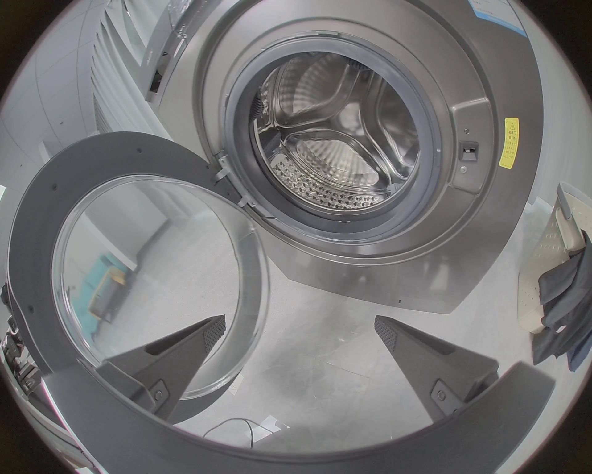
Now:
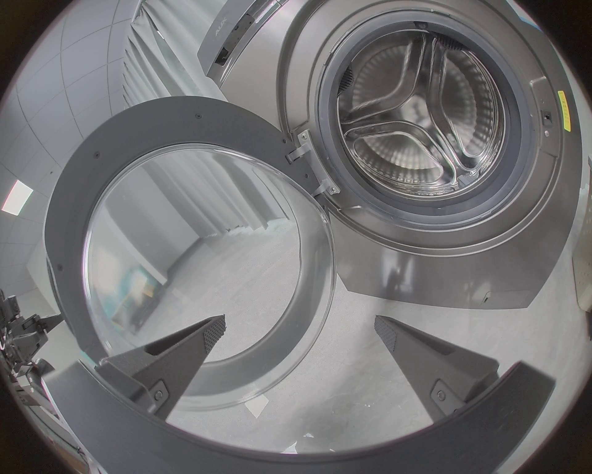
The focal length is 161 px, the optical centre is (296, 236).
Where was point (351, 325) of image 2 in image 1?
[289, 309]
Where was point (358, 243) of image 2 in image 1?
[281, 244]
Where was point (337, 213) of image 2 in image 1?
[260, 221]
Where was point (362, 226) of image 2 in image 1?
[281, 232]
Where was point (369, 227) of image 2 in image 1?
[287, 234]
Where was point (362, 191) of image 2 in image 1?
[274, 207]
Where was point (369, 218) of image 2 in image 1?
[285, 228]
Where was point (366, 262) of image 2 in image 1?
[293, 259]
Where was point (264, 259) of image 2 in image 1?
[225, 245]
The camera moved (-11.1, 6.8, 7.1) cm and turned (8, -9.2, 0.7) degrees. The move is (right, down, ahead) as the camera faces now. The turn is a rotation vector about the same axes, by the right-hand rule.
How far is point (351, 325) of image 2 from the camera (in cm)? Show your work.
Same point in image 1: (289, 309)
Lens distortion: too large to triangulate
Depth by eye: about 46.8 cm
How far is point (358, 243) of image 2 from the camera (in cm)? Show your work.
Same point in image 1: (281, 244)
Lens distortion: small
Corrected for the turn = (281, 244) rotated by (-8, 9.2, -0.7) degrees = (307, 267)
Parallax in x = 307 - 358 = -51 px
Pixels from centre = 307 - 296 = 11 px
Depth = (focal length * move right - pixels from centre * move ahead) / parallax = (161 * (-11.1) - 11 * 7.1) / (-51) = (-1787.1 - 78.1) / (-51) = -1865.2 / (-51) = 36.6 cm
